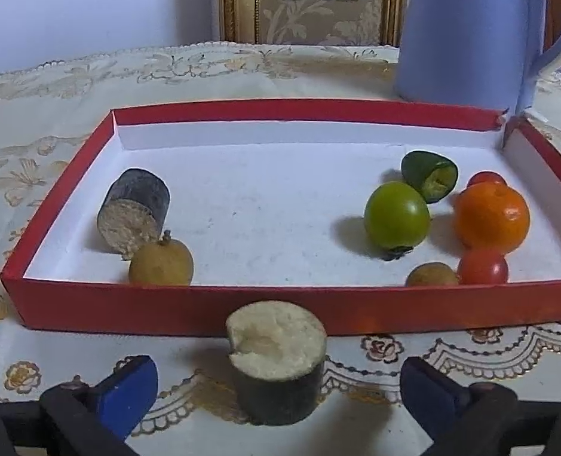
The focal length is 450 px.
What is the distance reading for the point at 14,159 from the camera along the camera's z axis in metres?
0.329

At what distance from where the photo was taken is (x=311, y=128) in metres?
0.327

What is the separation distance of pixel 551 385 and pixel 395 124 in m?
0.224

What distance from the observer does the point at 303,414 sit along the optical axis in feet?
0.498

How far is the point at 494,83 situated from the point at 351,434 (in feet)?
1.168

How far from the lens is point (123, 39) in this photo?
851 millimetres

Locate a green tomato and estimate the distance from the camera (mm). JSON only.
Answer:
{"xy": [395, 216], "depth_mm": 218}

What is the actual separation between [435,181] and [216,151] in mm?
155

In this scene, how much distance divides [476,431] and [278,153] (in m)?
0.262

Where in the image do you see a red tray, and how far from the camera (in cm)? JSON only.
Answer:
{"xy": [329, 306], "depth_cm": 17.2}

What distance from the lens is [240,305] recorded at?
16.9cm

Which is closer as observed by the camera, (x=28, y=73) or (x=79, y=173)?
(x=79, y=173)

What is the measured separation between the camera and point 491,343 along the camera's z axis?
0.606 feet

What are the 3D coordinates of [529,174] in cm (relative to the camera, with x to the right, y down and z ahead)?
(18.6, -4.2, 29.6)

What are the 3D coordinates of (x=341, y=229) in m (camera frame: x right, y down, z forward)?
(0.034, 0.001, 0.248)

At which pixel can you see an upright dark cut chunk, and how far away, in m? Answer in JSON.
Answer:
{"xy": [276, 360], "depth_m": 0.133}

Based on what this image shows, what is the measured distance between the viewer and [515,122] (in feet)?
1.051

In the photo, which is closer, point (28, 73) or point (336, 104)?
point (336, 104)

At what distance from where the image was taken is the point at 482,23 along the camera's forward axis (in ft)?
1.136
